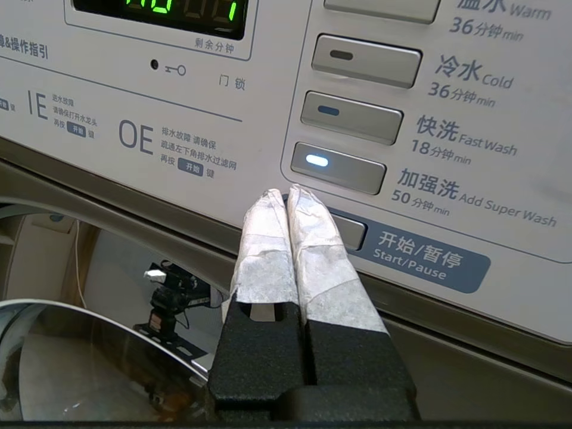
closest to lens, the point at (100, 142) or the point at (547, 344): The point at (547, 344)
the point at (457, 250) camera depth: 13cm
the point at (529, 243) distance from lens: 12cm
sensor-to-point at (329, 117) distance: 13cm
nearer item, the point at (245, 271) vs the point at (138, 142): The point at (245, 271)
